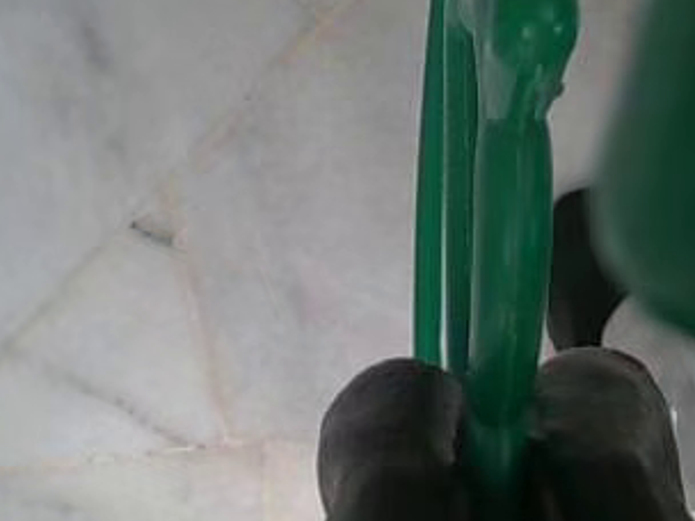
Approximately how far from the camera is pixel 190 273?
642mm

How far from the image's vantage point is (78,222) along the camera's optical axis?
25.62 inches

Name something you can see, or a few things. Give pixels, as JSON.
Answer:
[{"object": "hanger", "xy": [497, 197]}]

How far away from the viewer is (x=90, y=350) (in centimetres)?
66.2

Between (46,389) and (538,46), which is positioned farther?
(46,389)

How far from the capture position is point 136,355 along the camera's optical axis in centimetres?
65.7

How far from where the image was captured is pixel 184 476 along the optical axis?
2.177ft

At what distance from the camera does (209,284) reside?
64.1 centimetres

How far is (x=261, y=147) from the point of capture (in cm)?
62.3

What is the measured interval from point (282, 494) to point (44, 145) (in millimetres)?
291

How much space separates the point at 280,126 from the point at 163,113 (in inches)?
3.11

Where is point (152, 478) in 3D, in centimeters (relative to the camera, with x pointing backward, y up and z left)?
(-66.8, -16.0, 14.1)

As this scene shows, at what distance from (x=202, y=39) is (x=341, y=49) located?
92mm

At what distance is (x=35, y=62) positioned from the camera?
2.104 ft

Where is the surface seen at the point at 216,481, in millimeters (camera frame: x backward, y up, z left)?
(-660, -160, 94)

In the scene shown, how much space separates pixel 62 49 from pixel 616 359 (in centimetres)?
60.6
